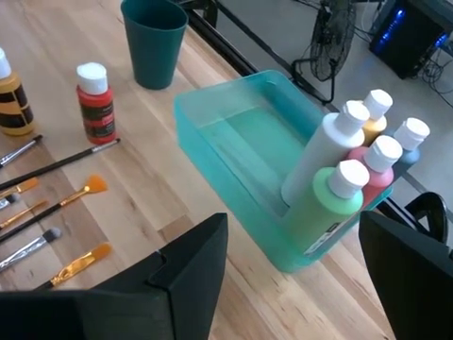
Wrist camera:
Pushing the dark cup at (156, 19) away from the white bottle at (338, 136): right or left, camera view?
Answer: left
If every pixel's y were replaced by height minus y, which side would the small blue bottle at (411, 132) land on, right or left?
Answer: right
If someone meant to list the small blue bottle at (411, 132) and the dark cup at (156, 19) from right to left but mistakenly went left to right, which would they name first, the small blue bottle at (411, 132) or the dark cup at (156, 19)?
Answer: the dark cup
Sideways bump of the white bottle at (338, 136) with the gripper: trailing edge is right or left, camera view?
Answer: left
